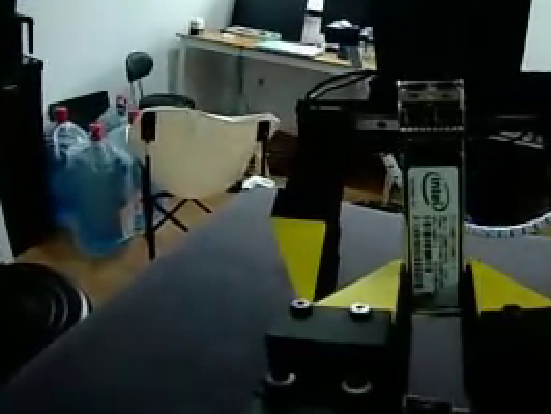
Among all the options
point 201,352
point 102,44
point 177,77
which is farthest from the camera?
point 177,77

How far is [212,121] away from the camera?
131.1 centimetres

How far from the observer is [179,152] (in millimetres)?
1375

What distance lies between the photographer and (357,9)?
8.249ft

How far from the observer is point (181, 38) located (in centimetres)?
255.4

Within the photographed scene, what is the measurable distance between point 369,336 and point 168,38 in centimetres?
286.8

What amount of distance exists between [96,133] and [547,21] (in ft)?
8.590

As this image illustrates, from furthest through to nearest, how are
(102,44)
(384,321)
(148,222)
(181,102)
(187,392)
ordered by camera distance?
1. (181,102)
2. (102,44)
3. (148,222)
4. (187,392)
5. (384,321)

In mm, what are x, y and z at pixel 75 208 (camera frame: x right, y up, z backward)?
(-846, -53, -1695)

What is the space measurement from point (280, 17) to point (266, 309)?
288.2 centimetres

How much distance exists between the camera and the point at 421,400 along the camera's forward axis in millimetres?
130

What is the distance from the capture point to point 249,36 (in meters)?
2.782

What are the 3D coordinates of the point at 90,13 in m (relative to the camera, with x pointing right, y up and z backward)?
(-1.070, 0.909, -2.040)

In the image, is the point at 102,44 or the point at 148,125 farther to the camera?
the point at 102,44

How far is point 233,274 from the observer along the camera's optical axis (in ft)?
1.459

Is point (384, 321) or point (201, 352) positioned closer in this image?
point (384, 321)

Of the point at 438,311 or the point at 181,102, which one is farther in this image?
the point at 181,102

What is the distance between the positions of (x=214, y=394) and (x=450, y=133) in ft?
0.918

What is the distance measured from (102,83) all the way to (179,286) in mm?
2214

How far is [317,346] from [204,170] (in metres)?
1.380

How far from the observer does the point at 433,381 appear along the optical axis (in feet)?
1.037

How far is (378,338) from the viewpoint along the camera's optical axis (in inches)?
3.22

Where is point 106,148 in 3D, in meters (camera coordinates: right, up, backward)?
(-0.687, 0.187, -1.649)
